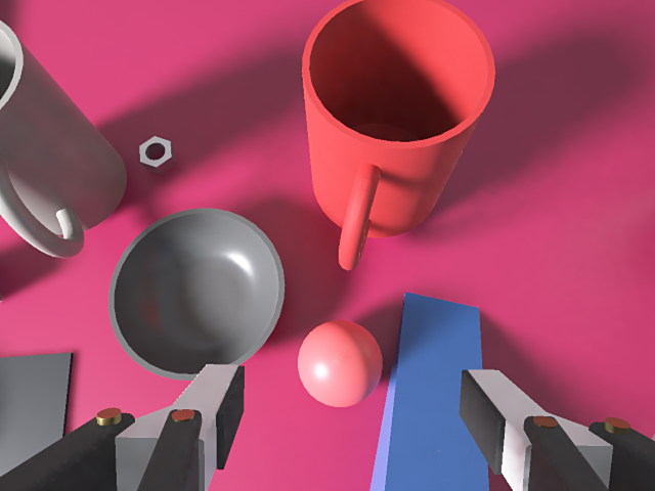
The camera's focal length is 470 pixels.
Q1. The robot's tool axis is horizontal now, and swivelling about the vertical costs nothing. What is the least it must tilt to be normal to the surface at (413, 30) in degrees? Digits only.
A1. 0

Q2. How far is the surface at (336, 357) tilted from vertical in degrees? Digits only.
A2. 83

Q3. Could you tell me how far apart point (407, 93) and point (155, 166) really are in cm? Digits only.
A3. 15.8

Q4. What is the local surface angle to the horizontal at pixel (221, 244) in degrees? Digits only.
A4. 43

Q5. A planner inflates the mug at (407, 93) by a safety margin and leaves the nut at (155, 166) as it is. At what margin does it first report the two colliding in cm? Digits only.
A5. 8.8

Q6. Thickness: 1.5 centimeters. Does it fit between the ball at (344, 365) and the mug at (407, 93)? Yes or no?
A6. yes

